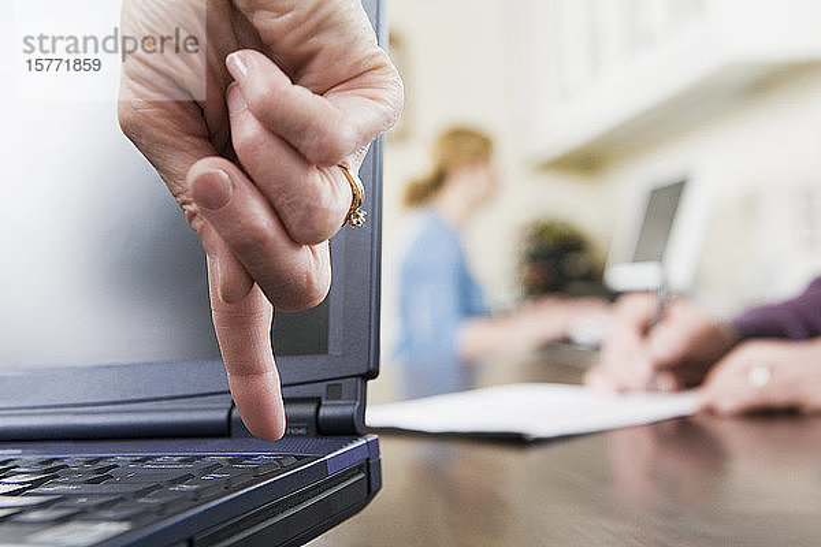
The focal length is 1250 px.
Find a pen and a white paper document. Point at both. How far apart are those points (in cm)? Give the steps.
Pen: pixel (657, 320), depth ≈ 121.4 cm
White paper document: pixel (530, 410), depth ≈ 97.2 cm
Gap in the image plane ≈ 15.9 cm
Depth gap = 121.4 - 97.2 = 24.2 cm
Distance = √(gap in the image plane² + depth gap²) = √(15.9² + 24.2²) = 29.0 cm
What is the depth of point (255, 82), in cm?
52.3
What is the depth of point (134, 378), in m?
0.680
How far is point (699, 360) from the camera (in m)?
1.125
